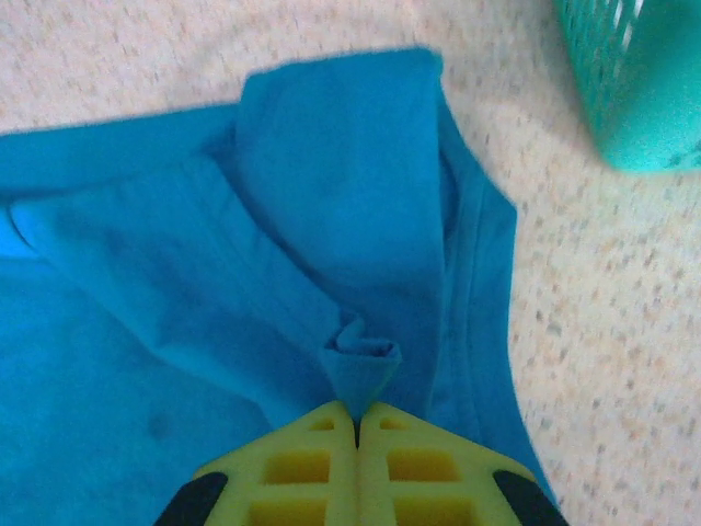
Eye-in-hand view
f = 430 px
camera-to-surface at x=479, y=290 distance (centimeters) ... 16
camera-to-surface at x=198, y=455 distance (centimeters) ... 15
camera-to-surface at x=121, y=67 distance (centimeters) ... 23
